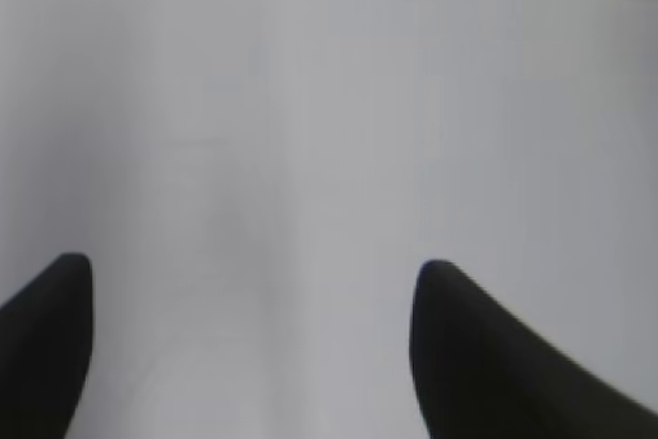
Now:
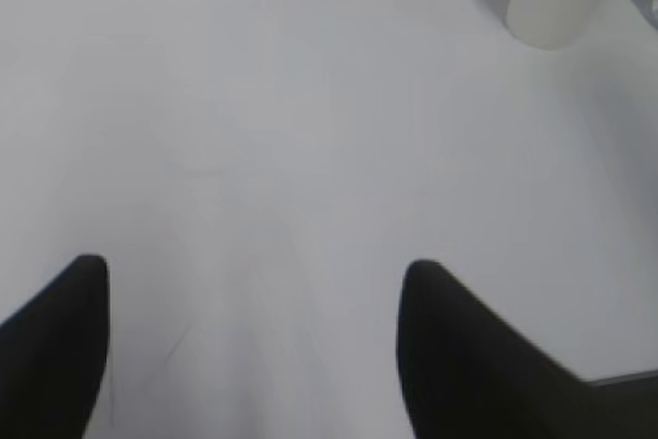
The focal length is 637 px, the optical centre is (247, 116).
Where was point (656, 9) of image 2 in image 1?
out of view
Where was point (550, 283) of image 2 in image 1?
[568, 319]
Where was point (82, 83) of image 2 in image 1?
[21, 13]
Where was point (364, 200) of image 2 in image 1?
[369, 203]
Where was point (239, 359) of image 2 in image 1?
[215, 400]
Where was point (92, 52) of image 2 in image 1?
out of view
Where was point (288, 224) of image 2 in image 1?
[279, 230]
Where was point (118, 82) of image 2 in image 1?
[70, 14]
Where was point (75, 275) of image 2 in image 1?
on the gripper
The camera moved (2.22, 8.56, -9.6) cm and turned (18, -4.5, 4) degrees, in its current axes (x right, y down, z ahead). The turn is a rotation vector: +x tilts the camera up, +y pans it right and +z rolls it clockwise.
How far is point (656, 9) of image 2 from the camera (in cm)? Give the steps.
Match in image 1: out of view, so can't triangulate
Depth ≈ 46.9 cm
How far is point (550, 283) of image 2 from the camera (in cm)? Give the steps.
Match in image 1: (568, 319)
Lens distortion: small
Without the rotation = (568, 319) rotated by (-18, 4.5, -4) degrees = (721, 559)
Disparity in y = 559 - 283 = 276 px
Pixels from centre = 559 - 116 = 443 px
Depth = (focal length × move down - pixels from centre × move ahead) / disparity = (637 × 8.56 - 443 × (-9.6)) / 276 = (5452.72 - (-4252.8)) / 276 = 9705.52 / 276 = 35.2 cm
